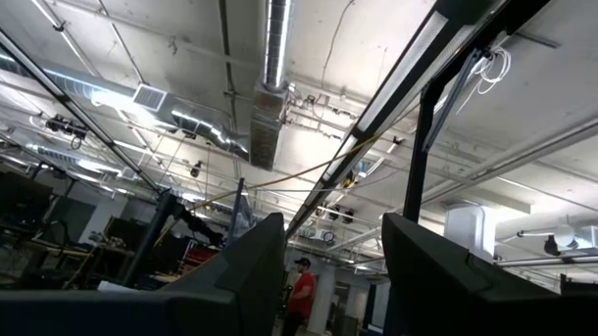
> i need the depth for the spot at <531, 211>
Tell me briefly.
3.89m from the camera.
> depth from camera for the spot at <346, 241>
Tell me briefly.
Looks like 5.61m.
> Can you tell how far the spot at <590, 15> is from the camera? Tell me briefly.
The camera is 1.71m from the spot at <590, 15>.
